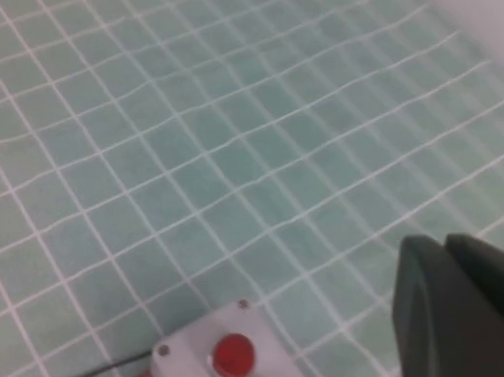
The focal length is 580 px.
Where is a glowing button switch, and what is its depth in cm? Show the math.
Location: (234, 351)
Edges: (213, 357), (254, 357)
Apparent size = 254 - 213 = 41 px
Actual size ≈ 2.4 cm
Depth = focal length × actual size / apparent size = 580 × 2.4 / 41 = 34.0 cm
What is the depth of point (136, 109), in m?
0.532
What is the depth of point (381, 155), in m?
0.535
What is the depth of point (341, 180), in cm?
51.3
